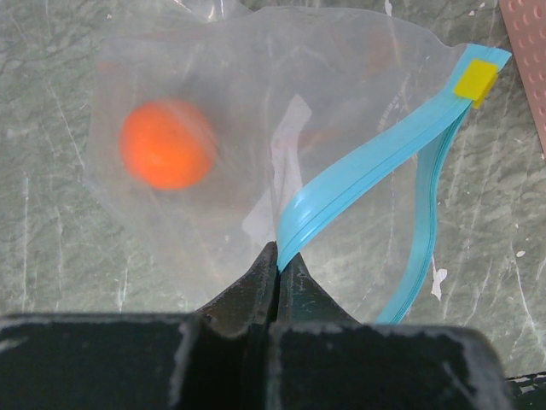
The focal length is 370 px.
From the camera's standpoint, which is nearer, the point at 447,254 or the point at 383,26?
the point at 383,26

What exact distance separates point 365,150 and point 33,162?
0.367 m

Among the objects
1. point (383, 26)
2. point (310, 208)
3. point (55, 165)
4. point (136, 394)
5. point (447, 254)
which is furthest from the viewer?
point (55, 165)

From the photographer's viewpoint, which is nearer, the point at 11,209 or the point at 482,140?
the point at 482,140

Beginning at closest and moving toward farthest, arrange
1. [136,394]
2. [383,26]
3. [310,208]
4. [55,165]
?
[136,394]
[310,208]
[383,26]
[55,165]

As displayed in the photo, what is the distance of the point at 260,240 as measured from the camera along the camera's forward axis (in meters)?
0.365

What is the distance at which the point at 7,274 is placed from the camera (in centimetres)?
40.1

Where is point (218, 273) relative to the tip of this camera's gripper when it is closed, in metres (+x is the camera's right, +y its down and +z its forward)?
(-0.059, 0.051, 0.227)

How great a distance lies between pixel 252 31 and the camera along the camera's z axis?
0.329 meters

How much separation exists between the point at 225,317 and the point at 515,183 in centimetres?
34.8

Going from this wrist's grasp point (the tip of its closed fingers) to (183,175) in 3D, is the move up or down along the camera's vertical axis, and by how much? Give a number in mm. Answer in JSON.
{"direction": "up", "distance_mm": 42}

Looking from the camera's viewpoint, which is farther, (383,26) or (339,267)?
(339,267)

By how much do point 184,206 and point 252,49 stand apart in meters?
0.159

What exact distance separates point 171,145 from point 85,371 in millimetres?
268

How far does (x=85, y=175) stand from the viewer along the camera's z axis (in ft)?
1.219

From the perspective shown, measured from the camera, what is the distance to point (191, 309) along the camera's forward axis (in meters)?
0.387

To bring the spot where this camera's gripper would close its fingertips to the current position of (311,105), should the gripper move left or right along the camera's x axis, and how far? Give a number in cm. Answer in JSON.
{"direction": "right", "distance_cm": 3.1}

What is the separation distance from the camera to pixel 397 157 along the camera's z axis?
11.7 centimetres

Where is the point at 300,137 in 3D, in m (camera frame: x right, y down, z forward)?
(0.027, -0.063, 0.342)

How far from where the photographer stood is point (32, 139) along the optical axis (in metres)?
0.370

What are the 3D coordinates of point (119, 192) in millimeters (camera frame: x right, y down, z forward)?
(-150, -12, 371)

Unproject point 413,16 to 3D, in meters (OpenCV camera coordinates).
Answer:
(0.123, -0.164, 0.312)

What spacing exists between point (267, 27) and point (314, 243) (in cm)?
20.2

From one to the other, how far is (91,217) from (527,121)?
42.5cm

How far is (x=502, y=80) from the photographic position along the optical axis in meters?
0.313

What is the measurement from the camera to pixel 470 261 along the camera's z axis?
13.61 inches

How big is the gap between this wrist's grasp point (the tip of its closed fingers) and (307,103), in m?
0.218
